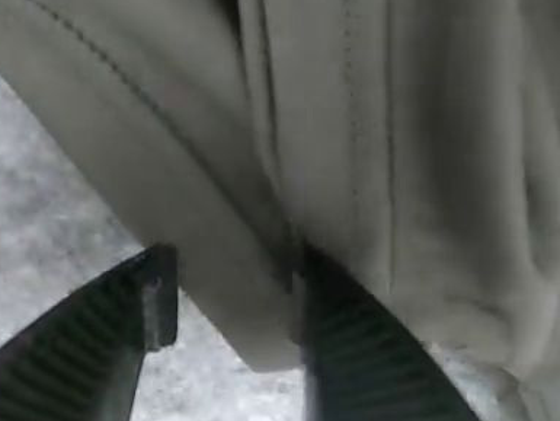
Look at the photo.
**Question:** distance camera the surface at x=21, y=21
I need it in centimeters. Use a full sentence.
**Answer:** The image puts the surface at x=21, y=21 at a depth of 10.2 cm.

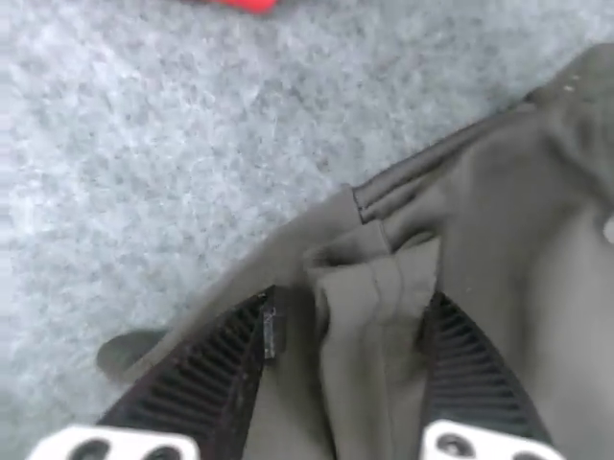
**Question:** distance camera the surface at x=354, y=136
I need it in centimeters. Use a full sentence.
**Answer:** The image puts the surface at x=354, y=136 at a depth of 12.1 cm.

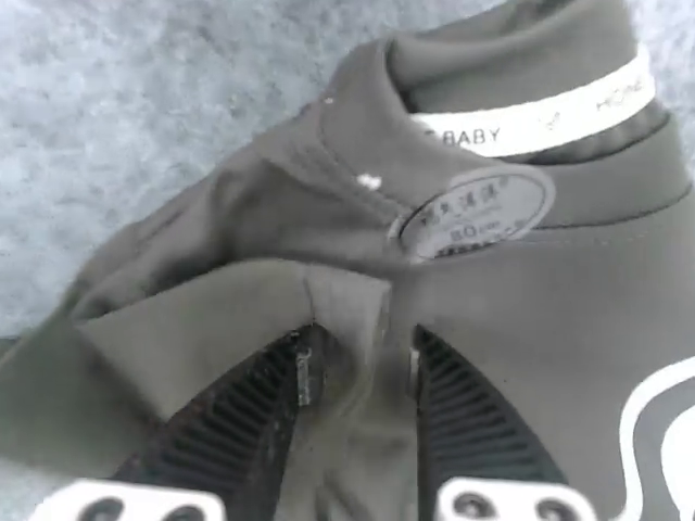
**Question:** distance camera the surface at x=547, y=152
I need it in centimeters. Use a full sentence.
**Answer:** The image puts the surface at x=547, y=152 at a depth of 12.3 cm.

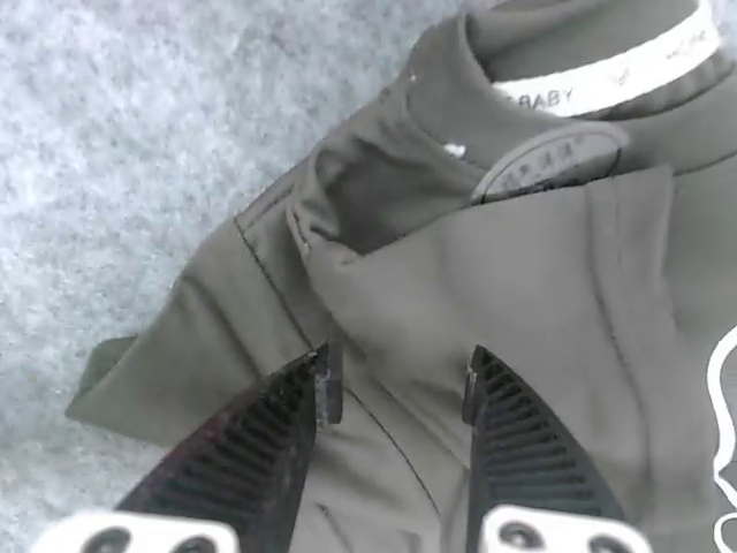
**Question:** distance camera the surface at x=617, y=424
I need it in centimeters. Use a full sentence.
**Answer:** The image puts the surface at x=617, y=424 at a depth of 15.6 cm.

